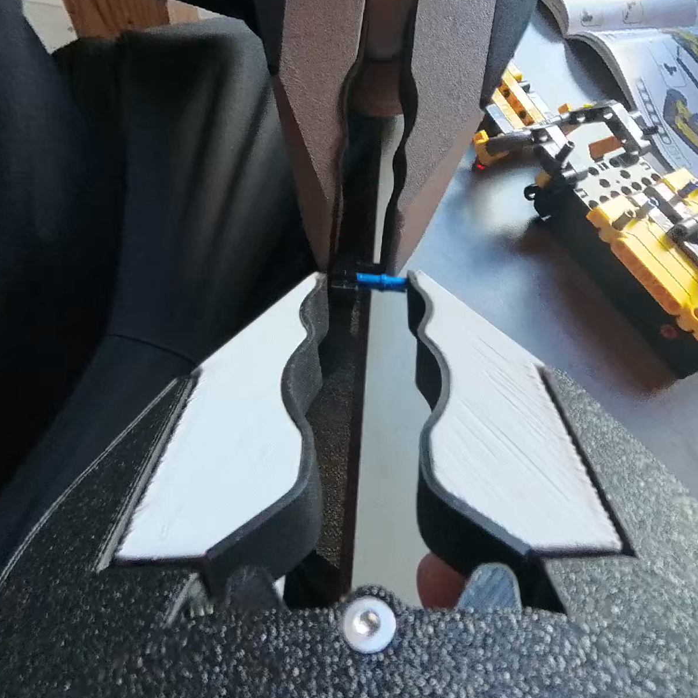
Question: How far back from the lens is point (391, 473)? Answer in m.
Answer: 0.171 m.

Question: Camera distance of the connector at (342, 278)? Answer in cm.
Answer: 14.7 cm.

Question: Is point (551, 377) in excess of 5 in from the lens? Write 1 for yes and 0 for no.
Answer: 0

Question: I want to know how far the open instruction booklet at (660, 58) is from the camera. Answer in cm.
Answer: 29.0 cm.

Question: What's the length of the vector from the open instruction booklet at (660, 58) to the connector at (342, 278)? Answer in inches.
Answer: 12.1 in.

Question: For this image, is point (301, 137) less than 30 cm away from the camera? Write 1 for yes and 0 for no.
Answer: 1

